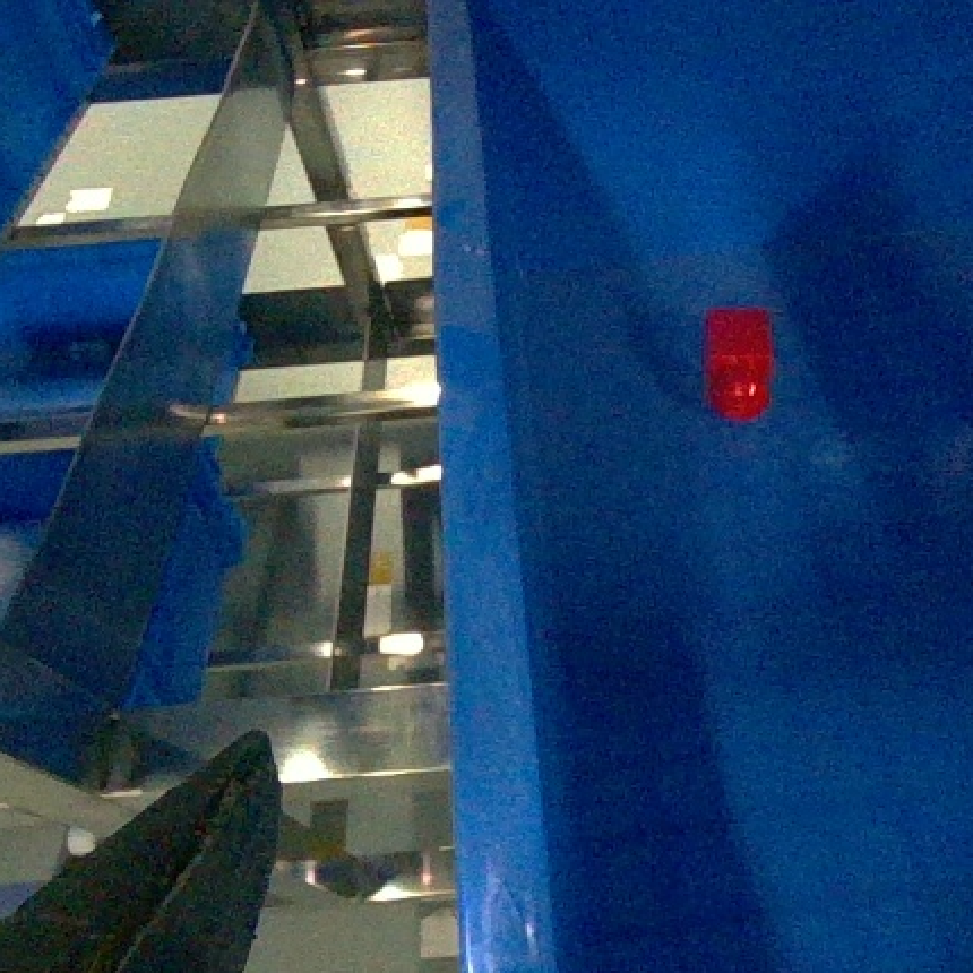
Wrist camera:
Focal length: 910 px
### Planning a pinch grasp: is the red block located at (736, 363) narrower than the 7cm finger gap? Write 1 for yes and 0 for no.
1

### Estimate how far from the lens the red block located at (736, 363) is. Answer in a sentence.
From the viewpoint of this photo, the red block located at (736, 363) is 45.3cm away.

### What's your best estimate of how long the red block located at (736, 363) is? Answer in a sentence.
The longest visible dimension of the red block located at (736, 363) is 5.9cm.

